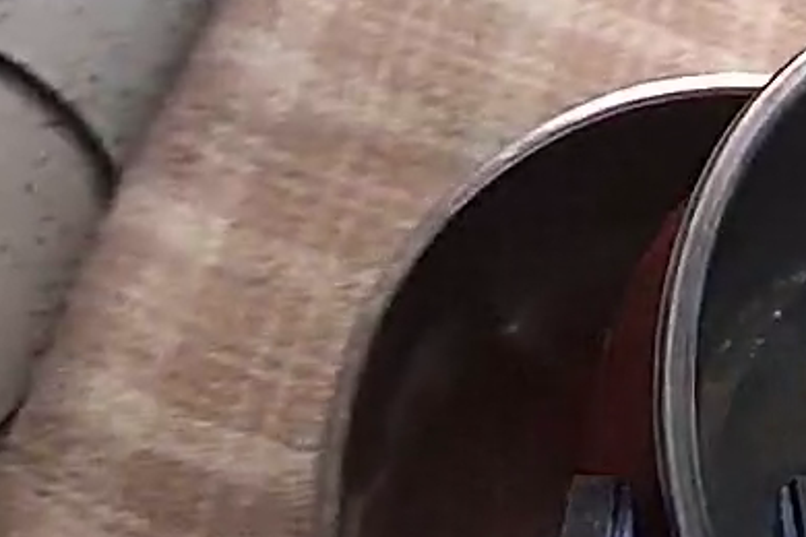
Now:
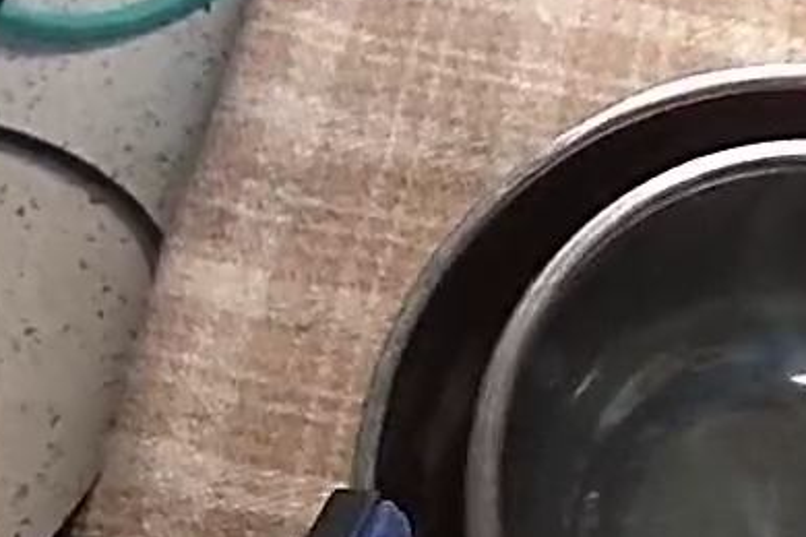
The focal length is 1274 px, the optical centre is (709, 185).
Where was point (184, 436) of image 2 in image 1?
[120, 372]
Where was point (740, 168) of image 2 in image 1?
moved
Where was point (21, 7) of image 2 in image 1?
out of view
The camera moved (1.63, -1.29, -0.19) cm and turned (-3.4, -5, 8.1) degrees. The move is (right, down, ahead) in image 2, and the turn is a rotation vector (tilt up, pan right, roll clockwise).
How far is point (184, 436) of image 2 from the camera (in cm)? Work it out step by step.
Match in image 1: (120, 372)
Lens distortion: too large to triangulate
Depth ≈ 21.7 cm
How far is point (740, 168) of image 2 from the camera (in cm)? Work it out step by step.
Match in image 1: it moved, so can't triangulate
Depth ≈ 19.1 cm
